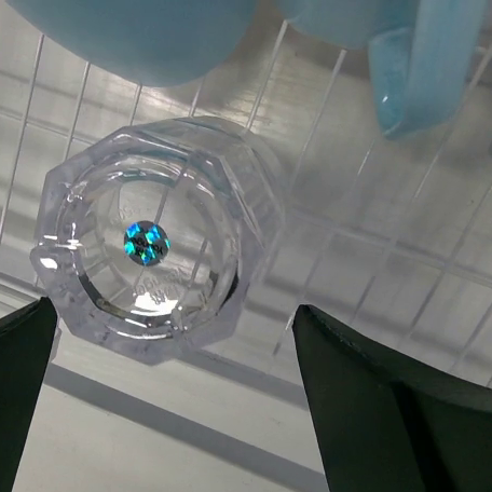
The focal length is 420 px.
- What's the distance between the gripper's fingertips and the light blue mug located at (x=152, y=42)? Reply in plain English.
- Distance from the fingertips to the light blue mug located at (x=152, y=42): 88 millimeters.
